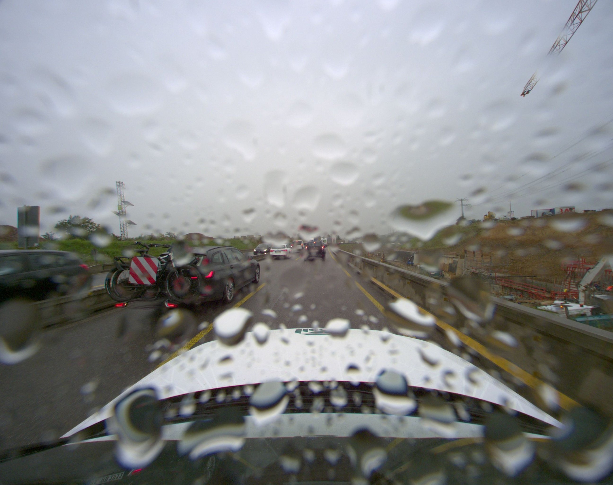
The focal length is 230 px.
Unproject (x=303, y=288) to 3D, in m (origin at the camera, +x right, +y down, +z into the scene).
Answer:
(-0.23, 1.54, 7.66)

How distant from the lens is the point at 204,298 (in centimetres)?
465

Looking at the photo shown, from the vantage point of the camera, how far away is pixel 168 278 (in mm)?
4270

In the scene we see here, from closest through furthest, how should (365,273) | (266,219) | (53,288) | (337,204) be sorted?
(53,288)
(365,273)
(266,219)
(337,204)

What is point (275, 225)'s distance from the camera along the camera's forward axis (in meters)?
20.2

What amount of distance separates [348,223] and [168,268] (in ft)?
201

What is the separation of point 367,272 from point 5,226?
39.6m

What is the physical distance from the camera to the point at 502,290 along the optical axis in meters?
4.42

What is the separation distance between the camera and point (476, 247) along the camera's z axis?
6435cm

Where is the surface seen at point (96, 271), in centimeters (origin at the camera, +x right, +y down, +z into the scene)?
(-353, 49, 377)

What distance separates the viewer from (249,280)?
23.9 ft

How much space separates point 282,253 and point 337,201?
45.9m

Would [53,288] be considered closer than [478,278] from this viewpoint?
Yes

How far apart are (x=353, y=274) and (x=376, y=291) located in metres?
3.71

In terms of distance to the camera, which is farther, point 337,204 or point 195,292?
point 337,204

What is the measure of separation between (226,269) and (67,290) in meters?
2.74

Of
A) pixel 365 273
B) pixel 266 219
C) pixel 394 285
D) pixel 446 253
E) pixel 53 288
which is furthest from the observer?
pixel 446 253

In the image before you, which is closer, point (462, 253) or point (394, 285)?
point (394, 285)

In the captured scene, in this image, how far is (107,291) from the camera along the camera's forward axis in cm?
380

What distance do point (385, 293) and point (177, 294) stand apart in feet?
17.0

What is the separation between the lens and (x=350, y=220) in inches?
2502

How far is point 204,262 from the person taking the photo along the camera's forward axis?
4.43 metres

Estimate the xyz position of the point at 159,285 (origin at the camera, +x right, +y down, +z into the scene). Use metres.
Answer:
(-2.69, 0.78, 4.08)
